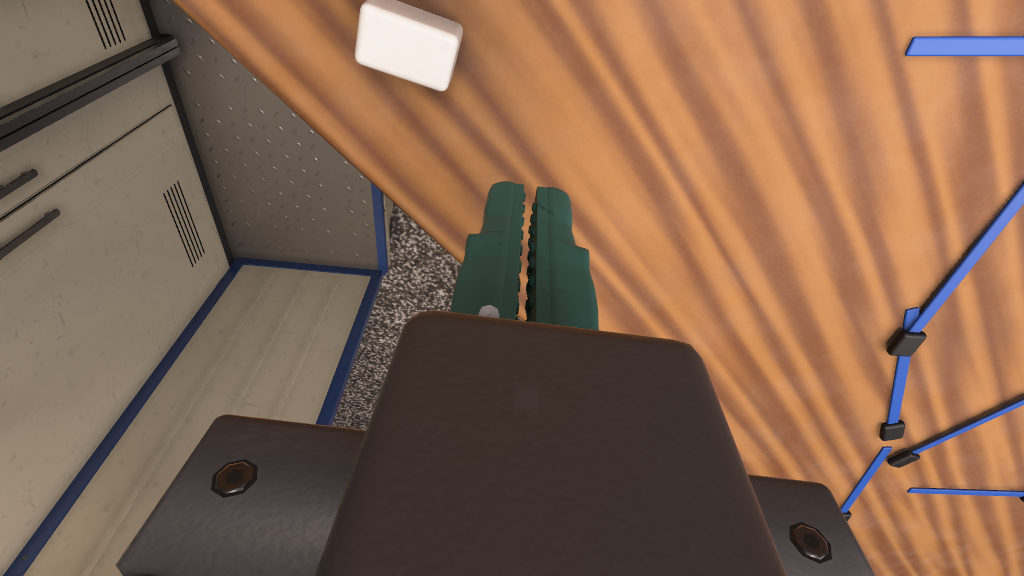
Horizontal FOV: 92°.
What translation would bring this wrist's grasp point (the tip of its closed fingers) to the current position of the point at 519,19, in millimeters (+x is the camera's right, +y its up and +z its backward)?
(-1, 119, -102)

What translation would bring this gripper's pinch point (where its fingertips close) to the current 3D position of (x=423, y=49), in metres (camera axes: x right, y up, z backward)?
(-0.050, 0.094, -0.085)

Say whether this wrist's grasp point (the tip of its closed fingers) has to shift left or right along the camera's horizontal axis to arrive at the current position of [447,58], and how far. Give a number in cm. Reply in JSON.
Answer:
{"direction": "left", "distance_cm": 3.8}

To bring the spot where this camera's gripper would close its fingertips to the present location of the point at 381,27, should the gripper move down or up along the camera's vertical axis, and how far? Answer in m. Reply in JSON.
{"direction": "up", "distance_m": 0.102}

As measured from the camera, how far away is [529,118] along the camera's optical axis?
304mm

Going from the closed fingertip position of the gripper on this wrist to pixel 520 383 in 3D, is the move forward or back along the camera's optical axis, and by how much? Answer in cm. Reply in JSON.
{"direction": "back", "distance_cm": 12.3}

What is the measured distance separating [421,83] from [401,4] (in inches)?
1.59

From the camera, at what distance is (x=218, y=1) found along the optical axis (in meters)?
0.266

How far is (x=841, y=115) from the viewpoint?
299mm

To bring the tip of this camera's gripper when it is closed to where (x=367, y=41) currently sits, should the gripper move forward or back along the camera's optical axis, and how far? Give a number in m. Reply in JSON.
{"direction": "forward", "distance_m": 0.083}

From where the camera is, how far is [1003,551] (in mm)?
682

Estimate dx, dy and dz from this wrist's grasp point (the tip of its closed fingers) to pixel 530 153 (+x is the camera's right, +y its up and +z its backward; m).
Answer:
(0.007, 0.060, -0.152)

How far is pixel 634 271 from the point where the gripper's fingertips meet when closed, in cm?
23.1

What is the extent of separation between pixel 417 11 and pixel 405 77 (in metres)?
0.034

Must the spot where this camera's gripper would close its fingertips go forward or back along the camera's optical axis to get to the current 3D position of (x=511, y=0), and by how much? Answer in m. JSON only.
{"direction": "forward", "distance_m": 0.097}

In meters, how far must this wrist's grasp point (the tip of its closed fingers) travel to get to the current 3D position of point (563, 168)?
0.169

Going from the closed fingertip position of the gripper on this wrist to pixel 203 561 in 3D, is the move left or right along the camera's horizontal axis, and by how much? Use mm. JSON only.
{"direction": "left", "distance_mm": 36}

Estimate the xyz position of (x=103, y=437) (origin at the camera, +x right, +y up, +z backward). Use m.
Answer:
(-0.626, -0.229, -0.761)

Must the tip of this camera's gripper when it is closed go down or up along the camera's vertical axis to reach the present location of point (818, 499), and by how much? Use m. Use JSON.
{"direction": "down", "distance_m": 0.054}

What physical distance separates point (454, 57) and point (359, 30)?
0.048m
